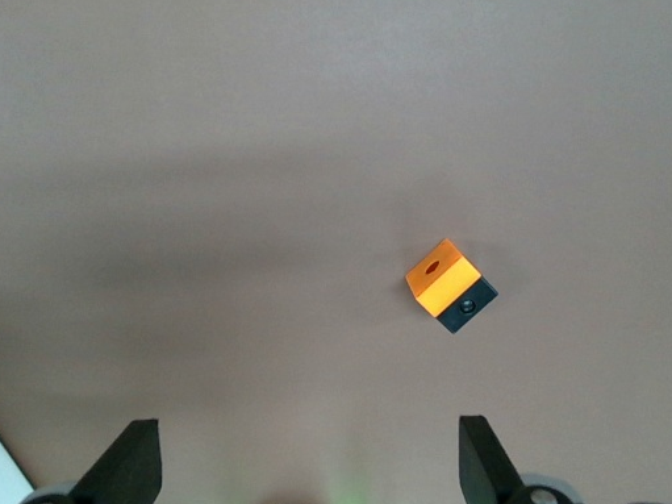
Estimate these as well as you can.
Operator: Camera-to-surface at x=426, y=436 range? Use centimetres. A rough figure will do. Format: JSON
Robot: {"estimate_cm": 71}
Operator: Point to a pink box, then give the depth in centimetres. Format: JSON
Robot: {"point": null, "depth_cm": null}
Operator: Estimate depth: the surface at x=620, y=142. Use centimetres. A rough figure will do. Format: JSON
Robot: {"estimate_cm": 60}
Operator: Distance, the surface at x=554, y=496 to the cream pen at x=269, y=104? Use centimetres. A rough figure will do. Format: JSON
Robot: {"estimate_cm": null}
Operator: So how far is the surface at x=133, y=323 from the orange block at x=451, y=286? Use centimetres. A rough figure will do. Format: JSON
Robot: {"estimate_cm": 39}
